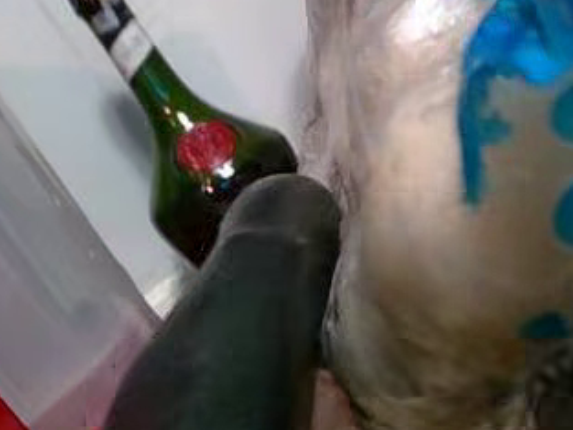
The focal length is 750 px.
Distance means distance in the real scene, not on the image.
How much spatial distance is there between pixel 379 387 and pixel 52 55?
508mm

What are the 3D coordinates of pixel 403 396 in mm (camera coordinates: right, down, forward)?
(11, 16, 69)

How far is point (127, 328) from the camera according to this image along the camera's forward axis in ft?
1.141

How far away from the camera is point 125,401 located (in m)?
0.064

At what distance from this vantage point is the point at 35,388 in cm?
31.0

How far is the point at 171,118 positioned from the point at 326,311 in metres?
0.405

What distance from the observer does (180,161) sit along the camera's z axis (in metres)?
0.457

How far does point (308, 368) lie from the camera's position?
0.067 meters

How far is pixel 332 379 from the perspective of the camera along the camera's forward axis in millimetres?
74

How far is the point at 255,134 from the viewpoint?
469mm

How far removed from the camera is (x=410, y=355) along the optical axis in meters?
0.065

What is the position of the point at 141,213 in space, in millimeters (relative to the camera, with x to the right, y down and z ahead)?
(-101, -2, 541)

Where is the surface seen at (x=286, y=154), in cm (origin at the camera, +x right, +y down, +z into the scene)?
(0.1, -3.8, 47.2)

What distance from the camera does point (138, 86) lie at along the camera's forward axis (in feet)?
1.539
